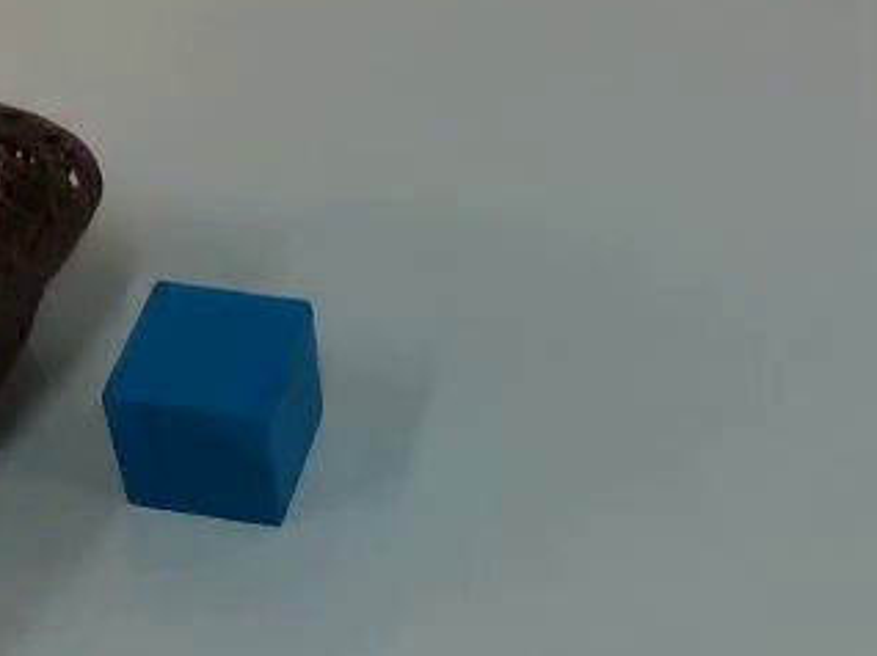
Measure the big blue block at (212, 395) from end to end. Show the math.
Physical size ~ 6.8 cm
Edges: (196, 513), (228, 289)
Size in pixels = sqrt((228 - 196)**2 + (513 - 289)**2) = 226 px
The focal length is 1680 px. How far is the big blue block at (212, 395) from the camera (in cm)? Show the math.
Distance = focal length * physical size / size in pixels = 1680 * 6.8 / 226 = 50.5 cm
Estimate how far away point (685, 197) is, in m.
0.606
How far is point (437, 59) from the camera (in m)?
0.664
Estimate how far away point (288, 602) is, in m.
0.487
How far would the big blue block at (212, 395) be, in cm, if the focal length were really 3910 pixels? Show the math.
Distance = focal length * physical size / size in pixels = 3910 * 6.8 / 226 = 117.6 cm
